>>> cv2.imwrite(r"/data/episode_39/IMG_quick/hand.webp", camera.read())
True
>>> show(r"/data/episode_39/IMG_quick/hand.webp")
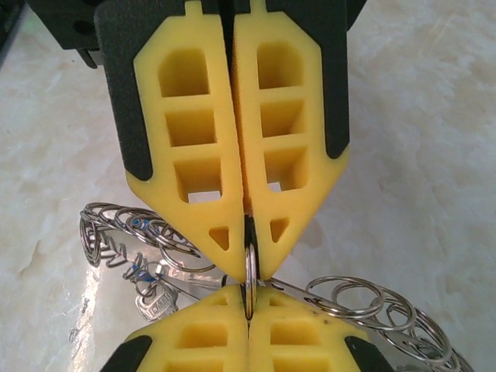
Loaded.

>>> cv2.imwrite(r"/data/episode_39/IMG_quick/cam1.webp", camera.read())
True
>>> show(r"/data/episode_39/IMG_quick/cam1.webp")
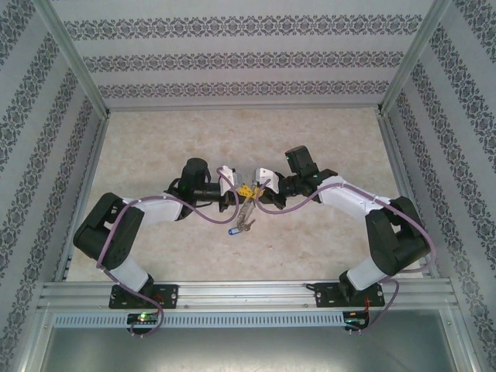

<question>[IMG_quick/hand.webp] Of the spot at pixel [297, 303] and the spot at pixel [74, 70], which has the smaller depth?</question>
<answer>The spot at pixel [297, 303].</answer>
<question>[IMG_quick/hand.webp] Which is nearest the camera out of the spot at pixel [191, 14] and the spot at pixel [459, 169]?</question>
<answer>The spot at pixel [191, 14].</answer>
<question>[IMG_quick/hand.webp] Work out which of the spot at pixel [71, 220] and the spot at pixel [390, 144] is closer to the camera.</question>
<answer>The spot at pixel [71, 220].</answer>
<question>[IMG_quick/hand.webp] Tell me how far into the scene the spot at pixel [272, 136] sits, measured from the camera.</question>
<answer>0.082m.</answer>
